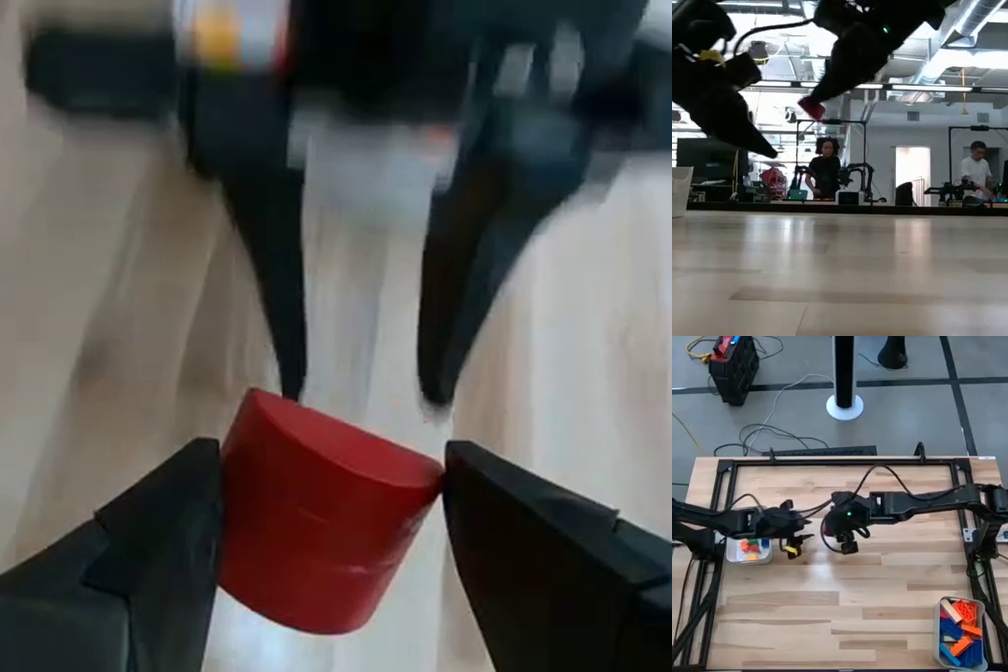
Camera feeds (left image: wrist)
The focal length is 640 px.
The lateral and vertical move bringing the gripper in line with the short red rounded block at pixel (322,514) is 4 mm left and 1 mm down.
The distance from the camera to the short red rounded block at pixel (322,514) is 97 mm.
